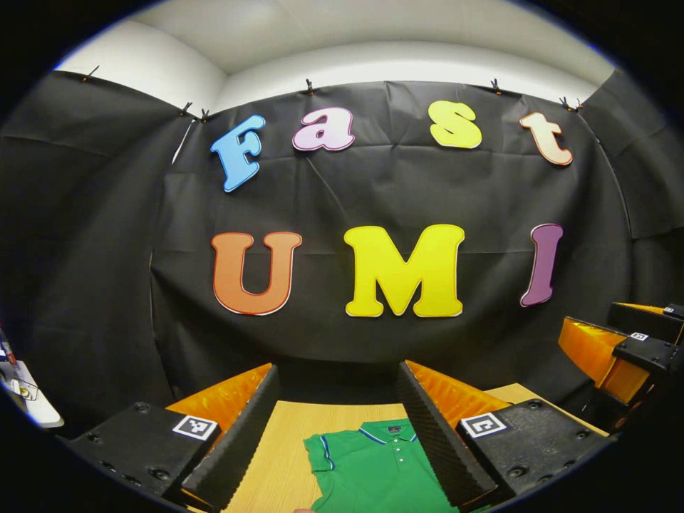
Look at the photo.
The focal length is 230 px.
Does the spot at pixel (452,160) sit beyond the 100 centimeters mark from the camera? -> no
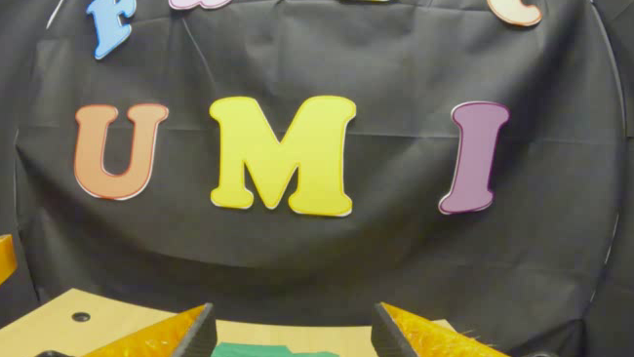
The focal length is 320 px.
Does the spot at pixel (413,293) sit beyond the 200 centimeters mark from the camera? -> no
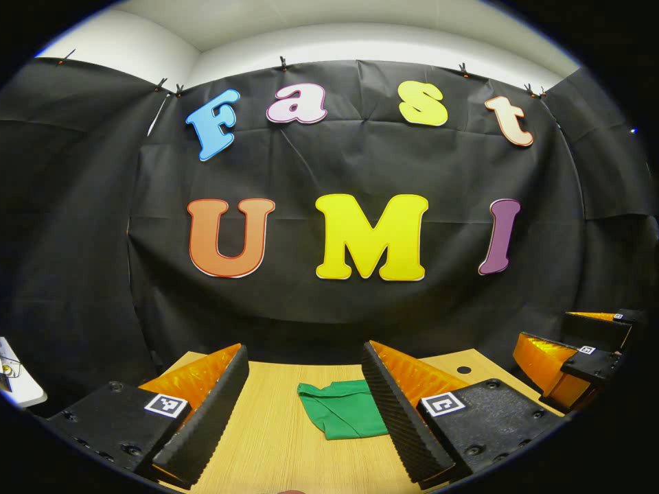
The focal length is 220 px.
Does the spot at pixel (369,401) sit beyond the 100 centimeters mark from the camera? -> no
